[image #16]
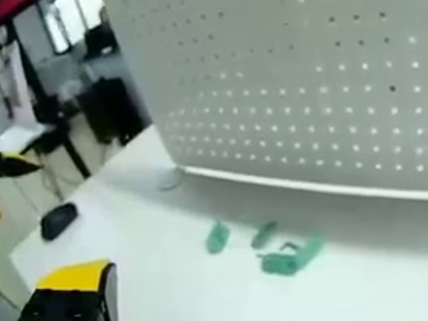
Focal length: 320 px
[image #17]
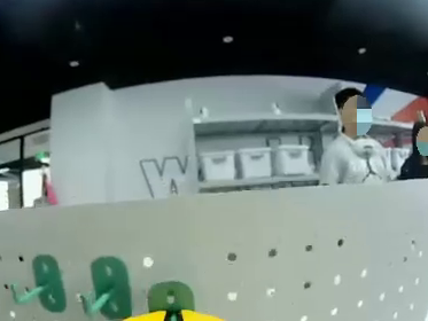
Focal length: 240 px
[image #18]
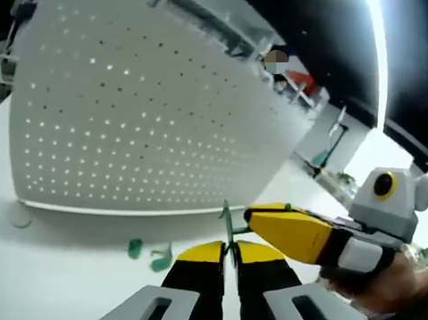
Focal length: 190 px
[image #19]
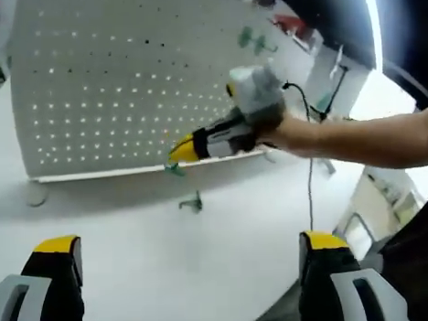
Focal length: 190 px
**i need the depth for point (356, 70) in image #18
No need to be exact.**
2474 mm.

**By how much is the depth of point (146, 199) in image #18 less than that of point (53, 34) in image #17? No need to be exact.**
1369 mm.

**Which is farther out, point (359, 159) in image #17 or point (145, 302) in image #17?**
Point (359, 159) in image #17.

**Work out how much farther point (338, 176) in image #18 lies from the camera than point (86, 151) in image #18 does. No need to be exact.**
3232 mm.

